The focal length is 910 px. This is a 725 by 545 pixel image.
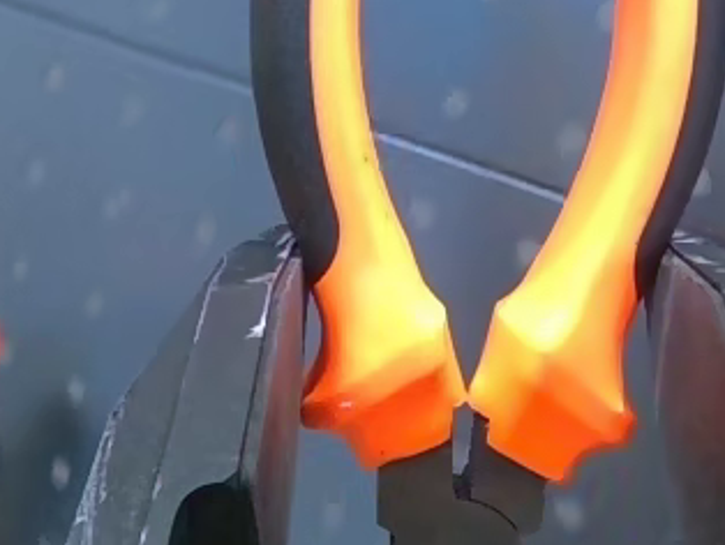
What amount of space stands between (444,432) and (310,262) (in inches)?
1.19

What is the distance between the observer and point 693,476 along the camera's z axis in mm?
113

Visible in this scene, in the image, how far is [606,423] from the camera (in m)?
0.129

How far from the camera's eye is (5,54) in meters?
0.241

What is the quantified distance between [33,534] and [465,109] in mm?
172

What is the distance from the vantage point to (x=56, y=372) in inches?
9.90

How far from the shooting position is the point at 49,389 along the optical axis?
0.253 m

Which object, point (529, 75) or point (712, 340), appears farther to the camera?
point (529, 75)

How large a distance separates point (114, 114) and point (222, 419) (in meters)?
0.154

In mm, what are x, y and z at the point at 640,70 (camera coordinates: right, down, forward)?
(38, -28, 123)

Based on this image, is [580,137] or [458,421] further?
[580,137]

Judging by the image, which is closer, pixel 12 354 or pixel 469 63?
pixel 469 63

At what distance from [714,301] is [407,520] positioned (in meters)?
0.050

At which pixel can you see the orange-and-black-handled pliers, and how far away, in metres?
(619, 146), 0.125 metres

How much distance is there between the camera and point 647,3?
0.121 meters

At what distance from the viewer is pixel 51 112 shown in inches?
9.38

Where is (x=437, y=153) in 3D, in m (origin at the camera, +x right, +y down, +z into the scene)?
(0.017, -0.027, 0.202)

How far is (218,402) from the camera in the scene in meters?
0.098
